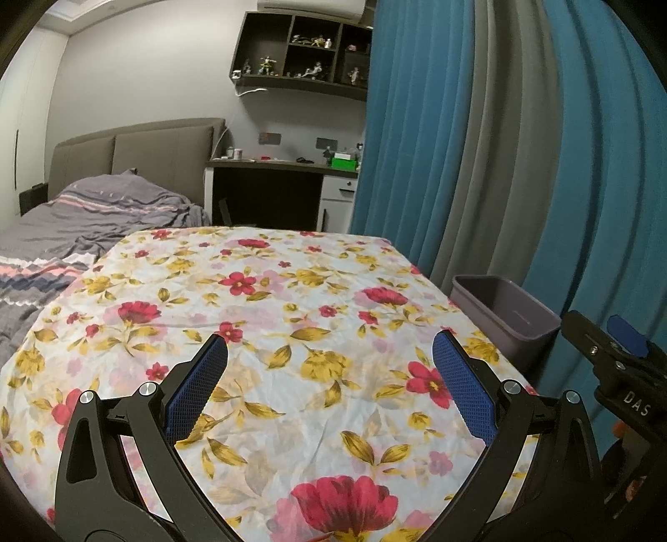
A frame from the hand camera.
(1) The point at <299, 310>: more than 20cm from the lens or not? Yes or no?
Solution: Yes.
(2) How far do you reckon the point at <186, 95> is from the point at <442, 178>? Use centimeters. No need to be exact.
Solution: It comes to 199cm.
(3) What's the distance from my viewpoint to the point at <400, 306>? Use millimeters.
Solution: I'd say 446mm.
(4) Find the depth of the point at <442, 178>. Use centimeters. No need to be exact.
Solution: I'd estimate 69cm.
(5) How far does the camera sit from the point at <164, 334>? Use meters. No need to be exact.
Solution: It's about 0.28m away.
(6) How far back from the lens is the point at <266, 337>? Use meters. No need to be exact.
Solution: 0.32m.
